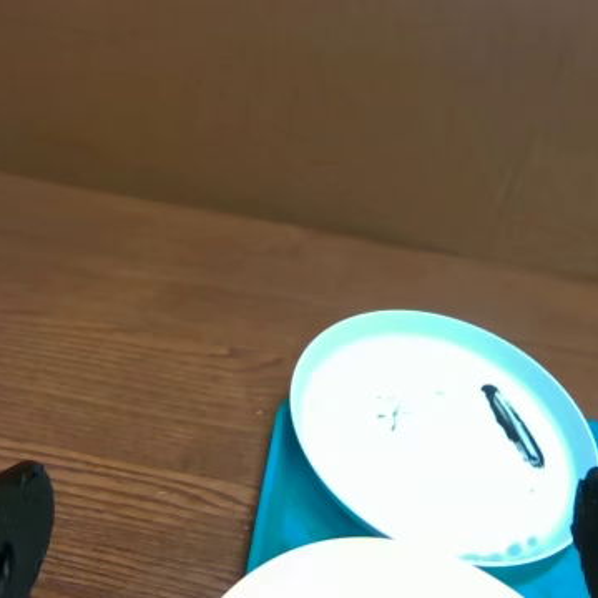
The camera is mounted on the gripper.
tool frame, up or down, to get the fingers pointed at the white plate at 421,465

down

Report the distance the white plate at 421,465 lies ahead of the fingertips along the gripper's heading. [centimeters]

17.2 centimeters

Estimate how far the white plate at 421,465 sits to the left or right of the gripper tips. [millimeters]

right 63 millimeters

